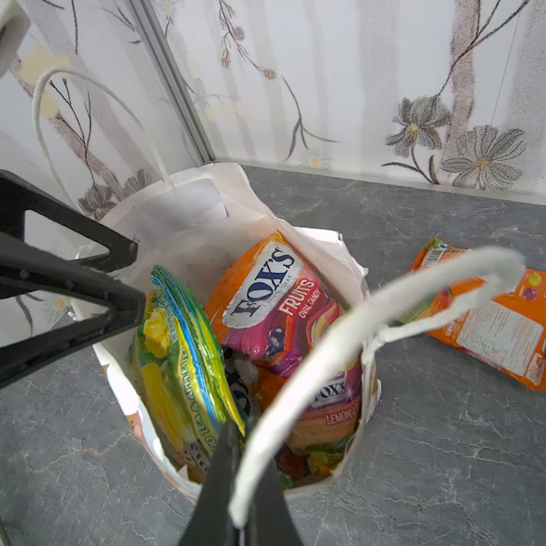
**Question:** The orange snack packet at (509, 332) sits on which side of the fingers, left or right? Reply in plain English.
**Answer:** Looks like right.

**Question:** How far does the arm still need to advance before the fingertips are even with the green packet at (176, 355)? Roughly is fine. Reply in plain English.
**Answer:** Around 3 inches forward.

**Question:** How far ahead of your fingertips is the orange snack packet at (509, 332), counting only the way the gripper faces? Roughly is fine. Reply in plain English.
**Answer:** Estimated 8 inches.

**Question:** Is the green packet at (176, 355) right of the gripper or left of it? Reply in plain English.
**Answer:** The green packet at (176, 355)? left.

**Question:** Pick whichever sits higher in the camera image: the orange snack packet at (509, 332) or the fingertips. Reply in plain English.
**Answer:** The orange snack packet at (509, 332) is higher in the camera image.

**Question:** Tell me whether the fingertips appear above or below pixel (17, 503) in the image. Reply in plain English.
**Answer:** The fingertips appear above pixel (17, 503) in the image.

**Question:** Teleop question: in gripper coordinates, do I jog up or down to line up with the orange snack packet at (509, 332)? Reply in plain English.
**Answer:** Go down.

